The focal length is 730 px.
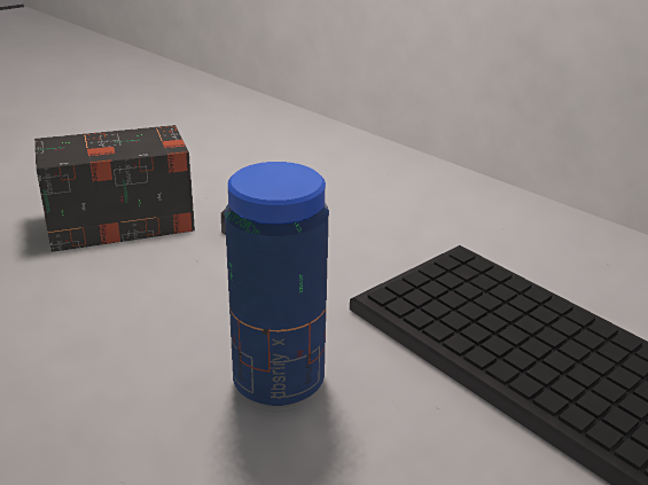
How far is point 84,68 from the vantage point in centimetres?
108.4

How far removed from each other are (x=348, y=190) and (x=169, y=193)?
0.631 ft

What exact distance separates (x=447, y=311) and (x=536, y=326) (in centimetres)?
6.5

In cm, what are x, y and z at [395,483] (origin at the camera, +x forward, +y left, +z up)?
(42.1, -4.1, -13.8)

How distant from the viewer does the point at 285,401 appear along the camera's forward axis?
1.528 feet

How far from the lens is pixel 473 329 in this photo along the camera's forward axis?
52.0 cm

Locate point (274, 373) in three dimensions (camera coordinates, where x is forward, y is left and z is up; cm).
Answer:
(45.3, 3.0, -8.0)

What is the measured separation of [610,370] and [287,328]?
0.736 feet

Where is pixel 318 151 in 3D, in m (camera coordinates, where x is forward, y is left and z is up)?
(0.836, 0.006, 0.104)

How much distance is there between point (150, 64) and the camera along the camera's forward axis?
1109 millimetres

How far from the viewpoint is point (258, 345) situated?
0.445 meters

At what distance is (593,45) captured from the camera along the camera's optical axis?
0.653 metres

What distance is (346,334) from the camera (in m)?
0.541

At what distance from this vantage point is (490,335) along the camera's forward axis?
51.6 cm

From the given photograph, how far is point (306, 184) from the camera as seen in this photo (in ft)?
1.368
